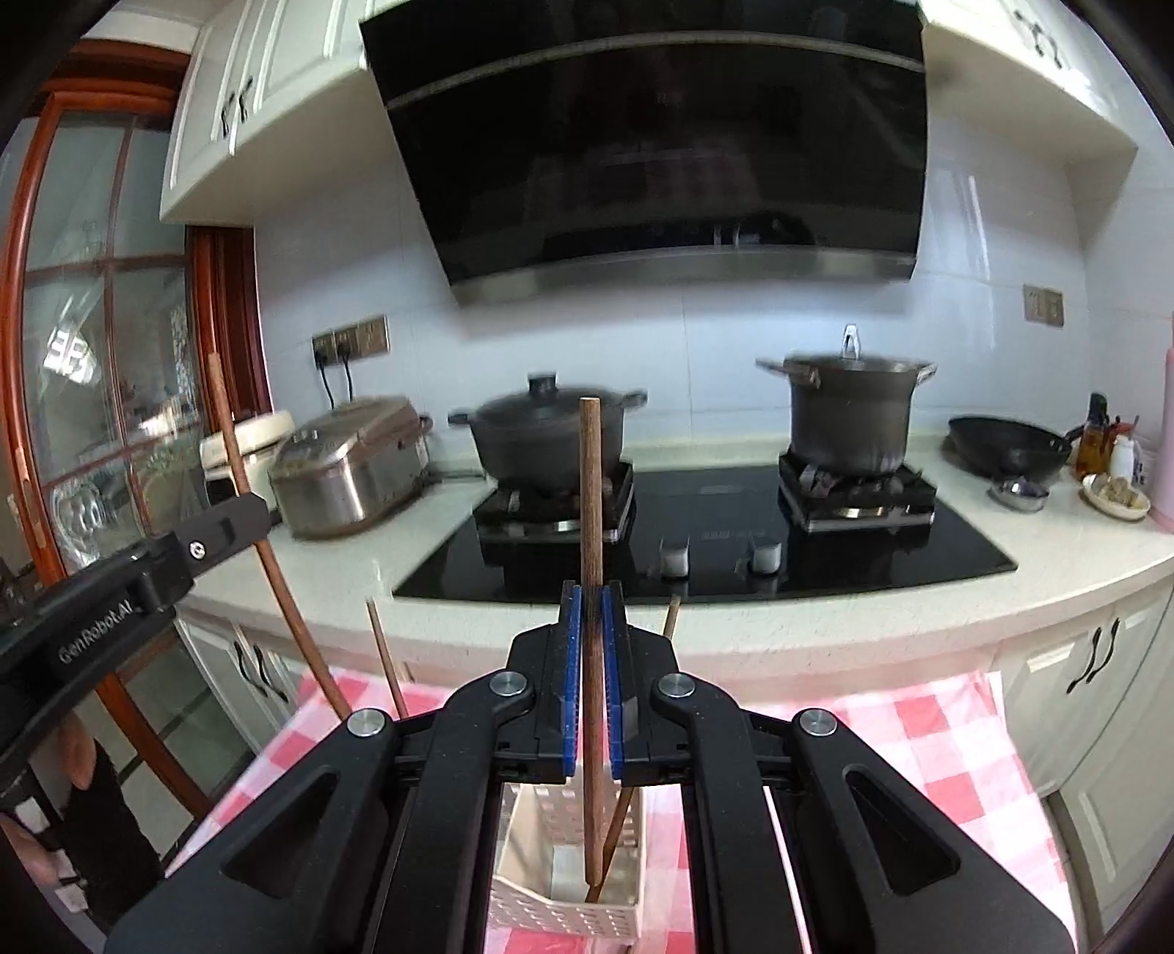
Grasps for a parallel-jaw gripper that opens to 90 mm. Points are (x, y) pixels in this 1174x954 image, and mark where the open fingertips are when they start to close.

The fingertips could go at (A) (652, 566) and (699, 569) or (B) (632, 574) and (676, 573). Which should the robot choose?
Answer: A

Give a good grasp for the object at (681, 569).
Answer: [[653, 570], [696, 568]]

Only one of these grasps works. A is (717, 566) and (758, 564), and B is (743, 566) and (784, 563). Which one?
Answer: B

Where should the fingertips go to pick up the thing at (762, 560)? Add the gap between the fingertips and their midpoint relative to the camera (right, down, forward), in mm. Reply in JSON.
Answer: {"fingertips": [[740, 562], [787, 564]], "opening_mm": 55, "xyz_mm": [199, 90, 486]}

